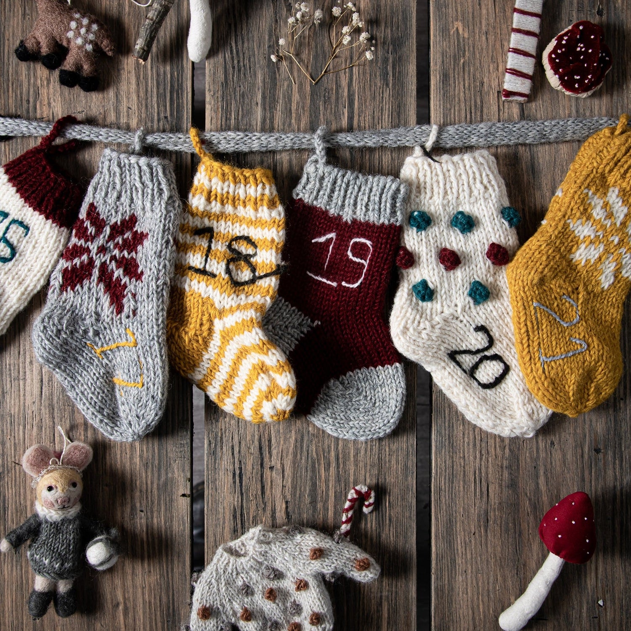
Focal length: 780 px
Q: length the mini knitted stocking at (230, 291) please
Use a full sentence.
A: The physical length of the mini knitted stocking at (230, 291) comes to roughly 15.6 centimeters.
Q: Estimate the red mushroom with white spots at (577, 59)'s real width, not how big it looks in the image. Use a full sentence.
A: For the red mushroom with white spots at (577, 59), the width is 3.6 centimeters.
